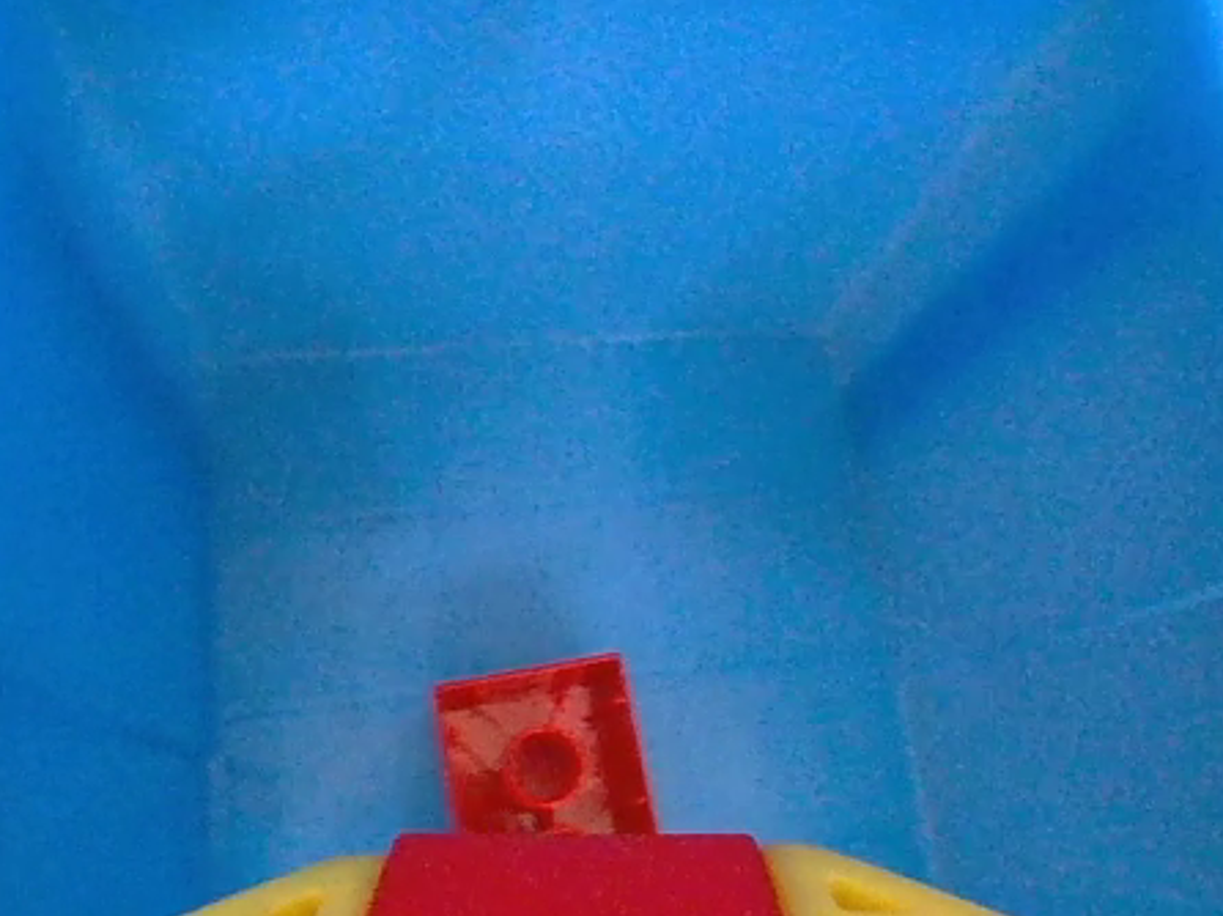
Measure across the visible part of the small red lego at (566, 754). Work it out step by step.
Actual span ≈ 3.1 cm
Endpoints: (449, 776), (638, 741)
Apparent span = √((638 − 449)² + (776 − 741)²) = 192 px
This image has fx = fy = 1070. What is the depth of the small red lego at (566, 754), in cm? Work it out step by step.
Distance = focal length × actual span / apparent span = 1070 × 3.1 / 192 = 17.3 cm
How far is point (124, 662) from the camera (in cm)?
13.5
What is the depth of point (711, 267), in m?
0.186
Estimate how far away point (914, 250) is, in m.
0.177
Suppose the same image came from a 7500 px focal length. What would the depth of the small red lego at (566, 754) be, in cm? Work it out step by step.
Distance = focal length × actual span / apparent span = 7500 × 3.1 / 192 = 121.1 cm
